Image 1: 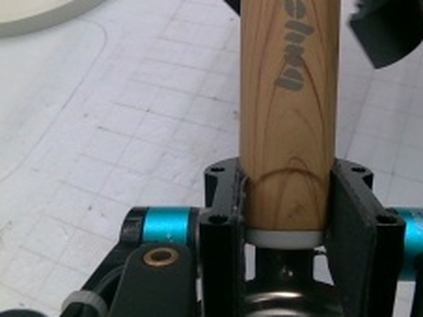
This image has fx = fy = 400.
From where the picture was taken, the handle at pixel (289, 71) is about 8.2 cm away.
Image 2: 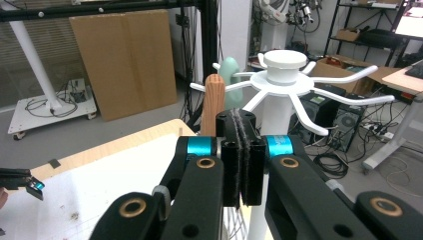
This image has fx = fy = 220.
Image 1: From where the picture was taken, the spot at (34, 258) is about 20.9 cm away.
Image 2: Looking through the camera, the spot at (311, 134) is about 163.7 cm away.
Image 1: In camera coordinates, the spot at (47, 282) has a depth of 20.0 cm.
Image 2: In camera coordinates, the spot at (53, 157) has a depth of 162.1 cm.
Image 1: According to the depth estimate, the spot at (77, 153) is 23.9 cm from the camera.
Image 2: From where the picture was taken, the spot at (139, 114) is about 212.0 cm away.
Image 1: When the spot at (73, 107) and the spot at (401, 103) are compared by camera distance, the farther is the spot at (73, 107).
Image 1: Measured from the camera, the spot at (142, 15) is 29.4 cm away.
